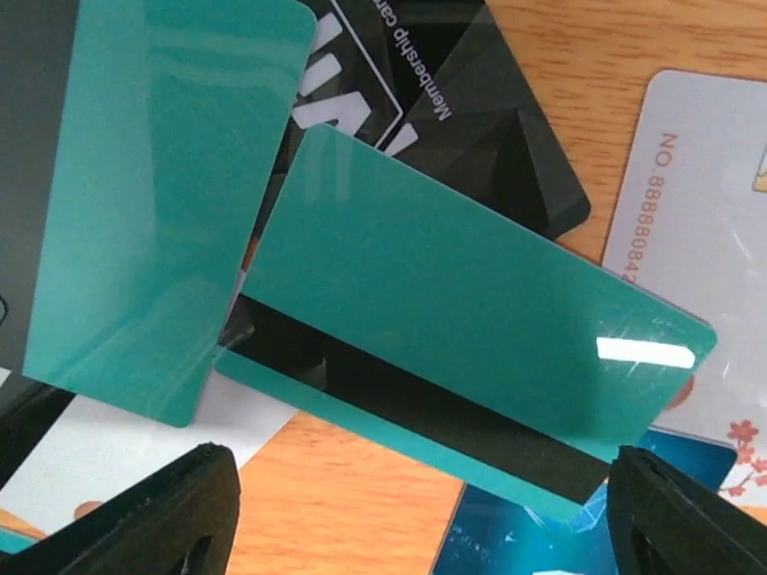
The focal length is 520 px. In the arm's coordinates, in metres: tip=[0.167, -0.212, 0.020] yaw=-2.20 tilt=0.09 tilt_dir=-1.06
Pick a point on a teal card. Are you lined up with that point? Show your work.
Teal card: at (447, 309)
Going straight down, the gripper lands at: (420, 432)
Gap right in the image ≈ 0.004 m
Gap up in the image ≈ 0.028 m
Image right, in the arm's axes = (cos(yaw), sin(yaw)) = (cos(-2.20), sin(-2.20)) = (-0.589, -0.808)
Image up, in the arm's axes = (-sin(yaw), cos(yaw)) = (0.808, -0.589)
Move = gap right · image right + gap up · image up = 0.004 · (-0.589, -0.808) + 0.028 · (0.808, -0.589) = (0.020, -0.020) m
Goal = tip + move = (0.167, -0.212) + (0.020, -0.020) = (0.187, -0.232) m
Length of the move = √(0.020² + (-0.020)²) = 0.028 m
Lined up (within 0.02 m)? 0.028 ≥ 0.02, so no
